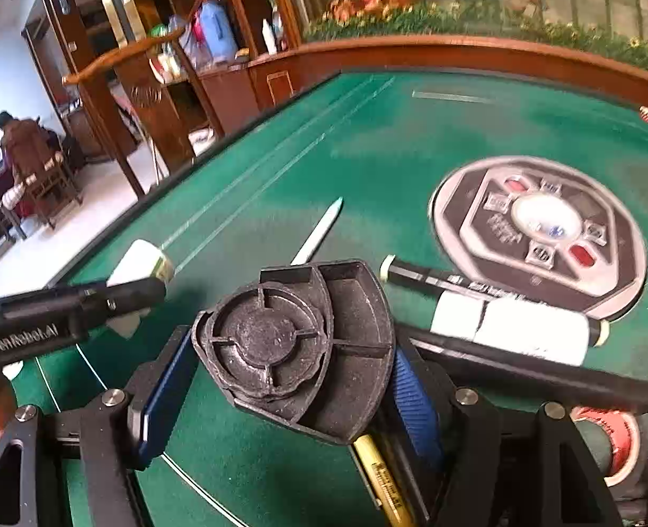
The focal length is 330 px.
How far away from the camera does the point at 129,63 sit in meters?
0.754

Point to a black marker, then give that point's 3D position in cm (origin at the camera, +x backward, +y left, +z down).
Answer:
(440, 279), at (-18.1, -6.8, 1.0)

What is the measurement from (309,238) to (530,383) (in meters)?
0.184

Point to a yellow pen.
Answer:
(387, 492)

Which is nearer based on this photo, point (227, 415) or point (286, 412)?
point (286, 412)

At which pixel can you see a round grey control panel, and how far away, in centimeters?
(541, 226), 20.7 centimeters

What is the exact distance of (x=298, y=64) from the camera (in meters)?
1.273

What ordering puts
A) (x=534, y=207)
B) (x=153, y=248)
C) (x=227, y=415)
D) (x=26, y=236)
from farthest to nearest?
(x=26, y=236), (x=534, y=207), (x=153, y=248), (x=227, y=415)

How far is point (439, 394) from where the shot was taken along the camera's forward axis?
3.07 inches

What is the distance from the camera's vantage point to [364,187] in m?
0.286

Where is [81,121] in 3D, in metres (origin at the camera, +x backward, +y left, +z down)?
(-2.741, 2.796, -1.634)

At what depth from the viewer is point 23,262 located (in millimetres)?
1959

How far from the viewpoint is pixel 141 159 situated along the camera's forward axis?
2667mm

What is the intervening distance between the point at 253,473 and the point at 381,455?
0.205 feet

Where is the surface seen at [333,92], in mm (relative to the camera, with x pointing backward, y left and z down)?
(-522, -23, -302)

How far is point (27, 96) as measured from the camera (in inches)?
93.09

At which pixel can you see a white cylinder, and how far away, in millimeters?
(509, 321), 133 millimeters

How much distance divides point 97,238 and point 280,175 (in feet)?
0.741

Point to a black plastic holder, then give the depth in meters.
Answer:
(285, 348), 0.096 meters

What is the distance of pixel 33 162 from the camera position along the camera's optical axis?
189.6 cm

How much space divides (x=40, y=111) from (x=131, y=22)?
2.714 meters

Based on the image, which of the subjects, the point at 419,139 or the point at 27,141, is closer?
the point at 419,139
